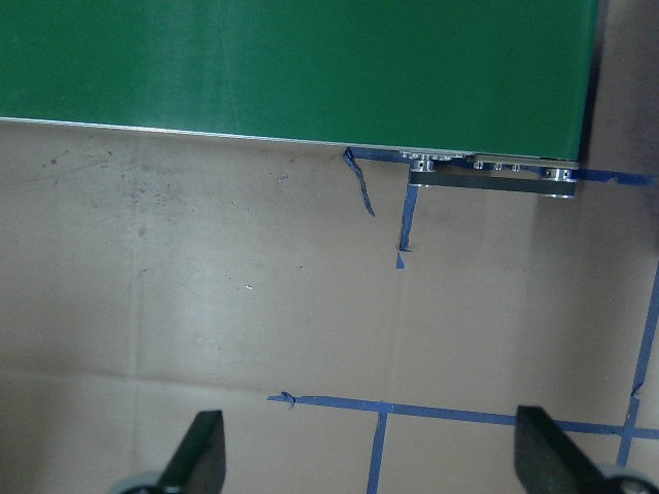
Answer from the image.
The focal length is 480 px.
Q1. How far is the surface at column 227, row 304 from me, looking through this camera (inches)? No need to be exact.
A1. Around 18 in.

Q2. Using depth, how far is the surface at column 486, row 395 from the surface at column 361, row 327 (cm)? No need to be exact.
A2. I get 14 cm.

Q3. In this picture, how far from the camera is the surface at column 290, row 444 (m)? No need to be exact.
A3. The surface at column 290, row 444 sits about 0.47 m away.

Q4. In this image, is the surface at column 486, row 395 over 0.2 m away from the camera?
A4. yes

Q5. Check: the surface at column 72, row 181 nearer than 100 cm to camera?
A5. yes

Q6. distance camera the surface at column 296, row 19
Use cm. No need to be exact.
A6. Roughly 35 cm from the viewpoint.

